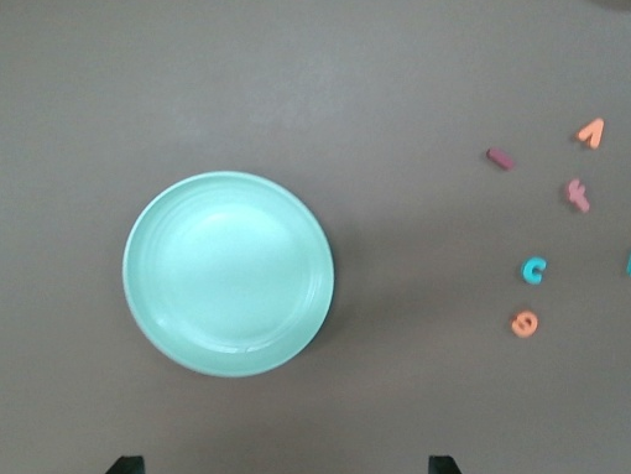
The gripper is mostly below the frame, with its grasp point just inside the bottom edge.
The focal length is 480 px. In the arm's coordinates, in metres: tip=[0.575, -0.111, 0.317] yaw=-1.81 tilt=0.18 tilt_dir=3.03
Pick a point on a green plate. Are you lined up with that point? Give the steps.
Green plate: pixel (228, 266)
Going straight down, the gripper lands at: (299, 264)
Error right in the image: about -0.069 m
Error up in the image: about 0.000 m
Image right, in the arm's axes = (cos(yaw), sin(yaw)) = (cos(-1.81), sin(-1.81)) = (-0.237, -0.972)
Image up, in the arm's axes = (-sin(yaw), cos(yaw)) = (0.972, -0.237)
Move = error right * image right + error up * image up = -0.069 * (-0.237, -0.972) + 0.000 * (0.972, -0.237) = (0.016, 0.067) m
New position = tip + move = (0.575, -0.111) + (0.016, 0.067) = (0.591, -0.044) m
Distance to move = sqrt(0.016^2 + 0.067^2) = 0.069 m
Lined up (within 0.02 m)? 0.069 >= 0.02, so no
